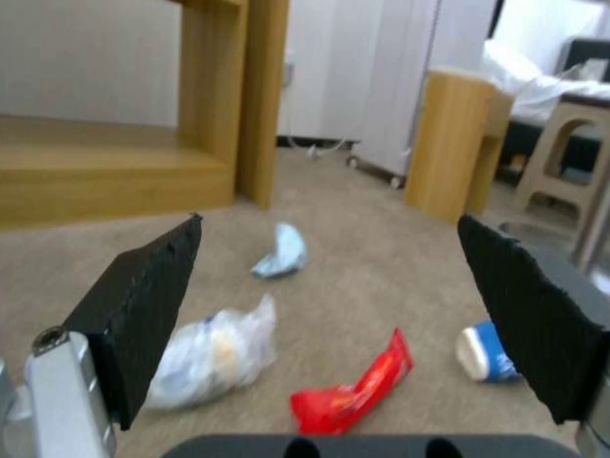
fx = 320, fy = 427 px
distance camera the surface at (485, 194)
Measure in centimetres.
144.5
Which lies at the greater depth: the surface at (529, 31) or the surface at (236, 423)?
surface at (529, 31)
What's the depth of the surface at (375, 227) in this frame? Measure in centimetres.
100.9
